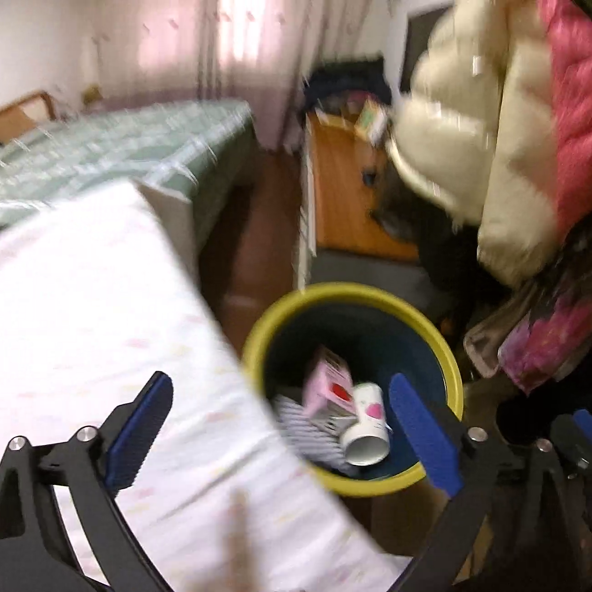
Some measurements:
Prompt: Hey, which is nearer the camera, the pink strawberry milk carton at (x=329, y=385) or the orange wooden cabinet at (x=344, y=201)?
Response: the pink strawberry milk carton

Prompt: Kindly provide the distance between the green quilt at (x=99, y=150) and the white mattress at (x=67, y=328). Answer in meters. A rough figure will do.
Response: 1.31 meters

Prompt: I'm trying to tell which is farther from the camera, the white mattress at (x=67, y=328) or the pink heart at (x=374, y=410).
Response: the pink heart

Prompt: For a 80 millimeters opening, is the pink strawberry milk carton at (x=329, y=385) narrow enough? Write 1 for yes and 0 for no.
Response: 1

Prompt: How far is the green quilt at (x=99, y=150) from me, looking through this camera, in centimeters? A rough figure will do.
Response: 102 centimeters

